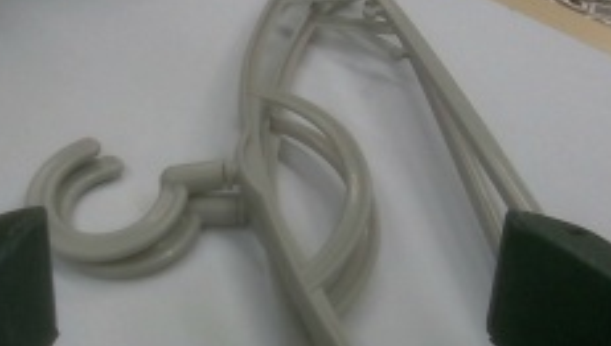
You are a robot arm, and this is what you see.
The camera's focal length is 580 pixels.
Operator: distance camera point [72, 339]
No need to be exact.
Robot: Approximately 18 cm.
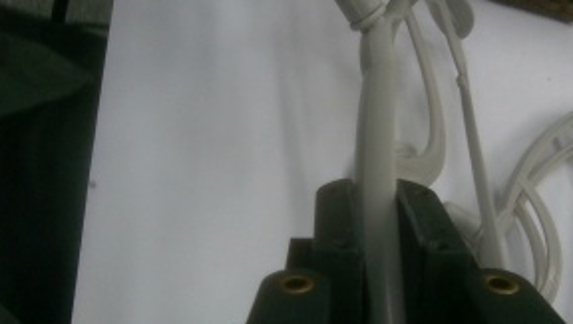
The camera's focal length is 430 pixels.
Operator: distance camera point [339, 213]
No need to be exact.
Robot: Approximately 9 cm.
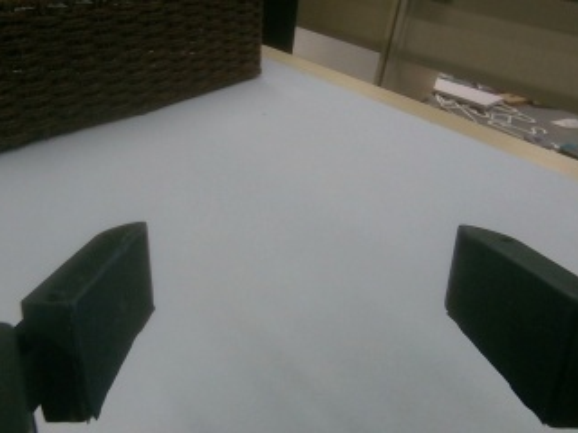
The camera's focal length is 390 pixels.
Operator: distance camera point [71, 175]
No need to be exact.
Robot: Approximately 32 cm.
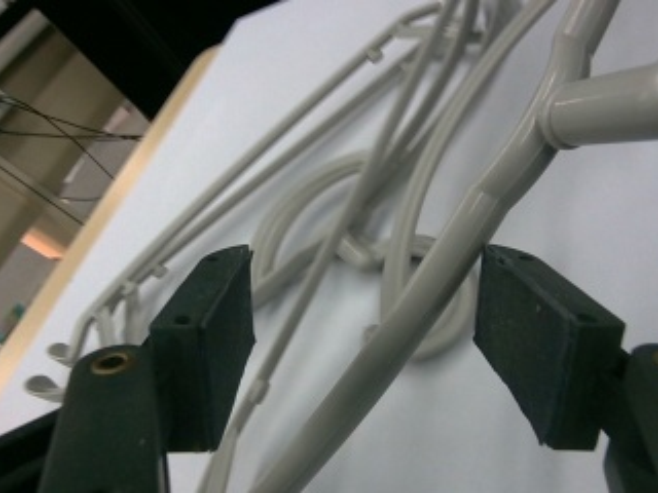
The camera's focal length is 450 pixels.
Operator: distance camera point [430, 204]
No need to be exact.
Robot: Approximately 25 cm.
